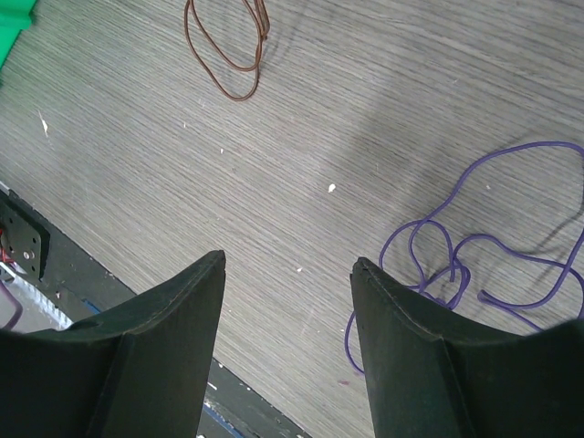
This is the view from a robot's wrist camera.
(1) How far is the spot at pixel (224, 313) from me, looking through this camera in mm? Digits only.
Solution: 283
(2) What's the distance from my viewpoint to the spot at pixel (476, 19) in mm? Digits only.
Solution: 156
(3) Looking from the camera, how much further away is the spot at pixel (351, 363) than the spot at pixel (380, 148) in mm? Digits only.
Solution: 51
(4) Depth of the spot at pixel (342, 56) from the viewer in mm? Digits only.
Solution: 186
(5) Which one's further back, the spot at pixel (374, 110) or the spot at pixel (56, 235)?
Solution: spot at pixel (56, 235)
(6) Could you tell me how far apart the spot at pixel (224, 313) and the spot at pixel (56, 235) really are in mm? Digits only.
Solution: 214
